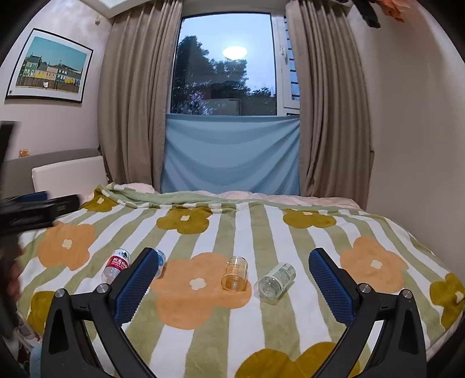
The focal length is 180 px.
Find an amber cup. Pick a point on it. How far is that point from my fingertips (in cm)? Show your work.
Where the fingertips would meet: pixel (234, 247), depth ≈ 12.9 cm
Amber cup: pixel (234, 273), depth ≈ 38.6 cm
Forward = object depth − fingertip depth = 38.6 − 12.9 = 25.7 cm
Right of the fingertips ≈ 0.1 cm
Down from the fingertips ≈ 13.8 cm
Distance = √(forward² + right² + down²) = √(25.7² + 0.1² + 13.8²) = 29.2 cm
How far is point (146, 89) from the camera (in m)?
0.950
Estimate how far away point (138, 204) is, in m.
0.859
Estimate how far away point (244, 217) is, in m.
0.778
